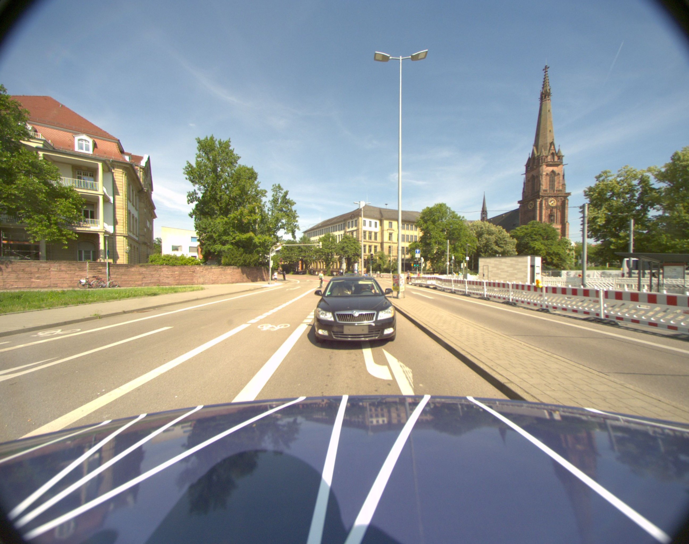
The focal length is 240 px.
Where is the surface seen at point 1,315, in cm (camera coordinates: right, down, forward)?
(-1210, 144, 850)

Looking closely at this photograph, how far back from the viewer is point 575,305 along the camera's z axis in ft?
39.1

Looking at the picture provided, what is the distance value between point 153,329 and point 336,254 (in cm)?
6532

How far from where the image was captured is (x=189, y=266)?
87.0ft

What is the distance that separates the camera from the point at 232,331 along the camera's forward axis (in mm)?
7128

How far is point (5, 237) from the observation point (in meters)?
24.5

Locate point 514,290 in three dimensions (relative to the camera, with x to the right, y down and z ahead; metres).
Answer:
(8.22, 0.79, 11.80)

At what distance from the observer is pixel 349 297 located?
6.34 metres

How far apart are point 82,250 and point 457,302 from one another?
137ft

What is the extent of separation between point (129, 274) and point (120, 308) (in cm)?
1518

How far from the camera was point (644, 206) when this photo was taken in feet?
137

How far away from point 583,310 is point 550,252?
86.3 meters

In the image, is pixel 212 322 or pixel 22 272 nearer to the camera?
pixel 212 322

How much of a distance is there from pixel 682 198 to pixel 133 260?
79962 millimetres

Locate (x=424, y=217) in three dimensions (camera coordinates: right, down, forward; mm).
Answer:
(22855, -16555, 69846)

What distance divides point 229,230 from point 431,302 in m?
30.7

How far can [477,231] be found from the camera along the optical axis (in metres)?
69.4

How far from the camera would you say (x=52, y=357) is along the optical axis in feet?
17.0

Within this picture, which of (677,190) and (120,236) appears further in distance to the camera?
(677,190)

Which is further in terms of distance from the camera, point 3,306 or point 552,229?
point 552,229

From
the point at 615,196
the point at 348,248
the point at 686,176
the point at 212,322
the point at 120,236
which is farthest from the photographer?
the point at 348,248

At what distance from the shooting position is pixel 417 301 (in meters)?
13.1

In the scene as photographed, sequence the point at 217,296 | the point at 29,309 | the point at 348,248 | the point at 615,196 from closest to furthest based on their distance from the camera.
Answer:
the point at 29,309 → the point at 217,296 → the point at 615,196 → the point at 348,248
